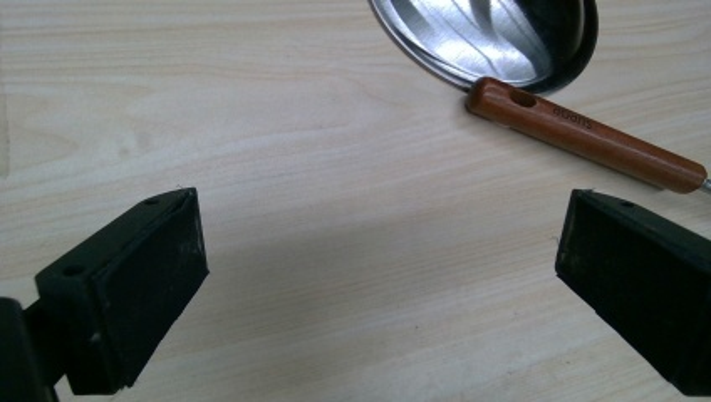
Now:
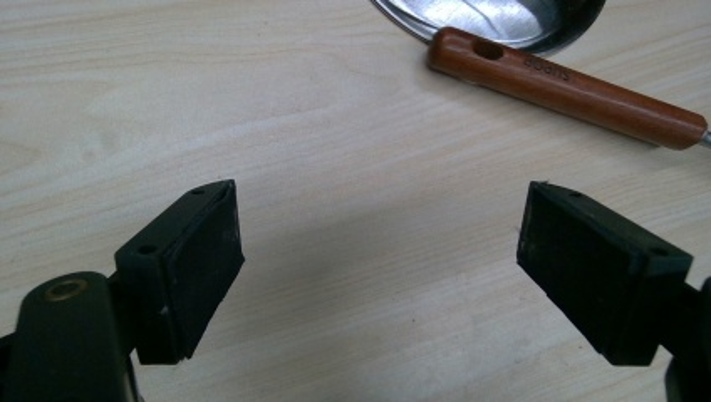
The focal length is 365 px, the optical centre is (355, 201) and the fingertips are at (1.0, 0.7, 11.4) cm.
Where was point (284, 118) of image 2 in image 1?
[307, 132]
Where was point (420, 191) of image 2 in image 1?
[427, 208]
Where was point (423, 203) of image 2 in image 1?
[430, 219]
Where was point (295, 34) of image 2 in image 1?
[321, 59]
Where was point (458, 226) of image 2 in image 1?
[461, 243]
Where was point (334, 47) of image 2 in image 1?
[355, 74]
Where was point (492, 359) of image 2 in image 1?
[487, 368]
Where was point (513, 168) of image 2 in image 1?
[510, 194]
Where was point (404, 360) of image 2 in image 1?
[406, 365]
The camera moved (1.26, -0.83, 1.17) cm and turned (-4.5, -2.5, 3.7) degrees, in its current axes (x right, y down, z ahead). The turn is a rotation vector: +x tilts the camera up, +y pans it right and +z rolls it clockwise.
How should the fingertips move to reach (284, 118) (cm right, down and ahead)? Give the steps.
Same point in image 1: (307, 132)
Lens distortion: small
With the camera's turn undone = (307, 132) rotated by (4.5, 2.5, -3.7) degrees = (317, 105)
Parallax in x = 317 - 284 = 33 px
Pixels from centre = 317 - 355 = -38 px
Depth = (focal length * move right - pixels from centre * move ahead) / parallax = (365 * 1.26 - (-38) * 1.17) / 33 = (459.9 - (-44.46)) / 33 = 504.36 / 33 = 15.3 cm
Right of the camera = (x - centre x) * depth / focal length = (284 - 355) * 15.3 / 365 = -3.0 cm
Down from the camera = (y - centre y) * depth / focal length = (118 - 201) * 15.3 / 365 = -3.5 cm
From the fingertips = (right, down, depth) - fingertips = (-3.0, -3.5, 15.3) - (1.0, 0.7, 11.4) = (-4.0, -4.2, 3.9) cm
Between the fingers? no
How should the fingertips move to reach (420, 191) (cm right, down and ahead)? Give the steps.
Same point in image 1: (427, 208)
Lens distortion: small
With the camera's turn undone = (427, 208) rotated by (4.5, 2.5, -3.7) degrees = (443, 174)
Parallax in x = 443 - 420 = 23 px
Pixels from centre = 443 - 355 = 88 px
Depth = (focal length * move right - pixels from centre * move ahead) / parallax = (365 * 1.26 - 88 * 1.17) / 23 = (459.9 - 102.96) / 23 = 356.94 / 23 = 15.5 cm
Right of the camera = (x - centre x) * depth / focal length = (420 - 355) * 15.5 / 365 = 2.8 cm
Down from the camera = (y - centre y) * depth / focal length = (191 - 201) * 15.5 / 365 = -0.4 cm
From the fingertips = (right, down, depth) - fingertips = (2.8, -0.4, 15.5) - (1.0, 0.7, 11.4) = (1.8, -1.1, 4.1) cm
Between the fingers? no
